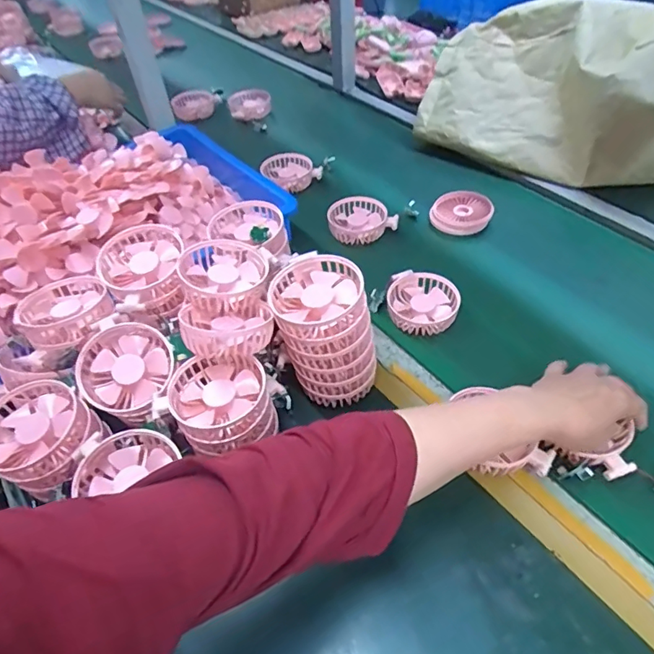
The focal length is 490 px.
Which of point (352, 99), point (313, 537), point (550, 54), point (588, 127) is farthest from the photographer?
point (352, 99)

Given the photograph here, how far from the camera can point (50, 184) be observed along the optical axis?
713mm

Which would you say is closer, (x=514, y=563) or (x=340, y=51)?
(x=514, y=563)

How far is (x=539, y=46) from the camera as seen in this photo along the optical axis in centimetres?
85.9

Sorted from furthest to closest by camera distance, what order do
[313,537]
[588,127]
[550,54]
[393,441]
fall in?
[550,54] > [588,127] > [393,441] > [313,537]

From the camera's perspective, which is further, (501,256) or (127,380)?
(501,256)

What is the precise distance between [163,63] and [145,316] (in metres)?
1.31

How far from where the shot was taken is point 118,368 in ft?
1.65

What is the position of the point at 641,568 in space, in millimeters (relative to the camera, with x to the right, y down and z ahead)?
(265, 203, 415)

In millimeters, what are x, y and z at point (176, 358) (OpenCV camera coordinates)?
(-155, 33, 509)

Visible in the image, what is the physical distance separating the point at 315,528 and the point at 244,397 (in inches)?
7.05

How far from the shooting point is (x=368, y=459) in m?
0.34

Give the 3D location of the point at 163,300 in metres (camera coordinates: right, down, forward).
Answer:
(-0.179, -0.029, 0.538)

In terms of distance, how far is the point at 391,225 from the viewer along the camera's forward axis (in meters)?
0.75

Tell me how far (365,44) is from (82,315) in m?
1.04

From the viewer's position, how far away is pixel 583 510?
45.1cm

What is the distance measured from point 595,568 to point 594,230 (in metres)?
0.47

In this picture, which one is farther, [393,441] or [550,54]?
[550,54]

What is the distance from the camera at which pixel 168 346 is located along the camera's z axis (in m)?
0.51

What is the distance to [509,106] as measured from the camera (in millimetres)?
867

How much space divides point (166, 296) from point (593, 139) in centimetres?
67.3

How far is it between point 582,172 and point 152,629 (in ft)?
2.71

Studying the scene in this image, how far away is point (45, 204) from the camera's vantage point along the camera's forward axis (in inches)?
27.17
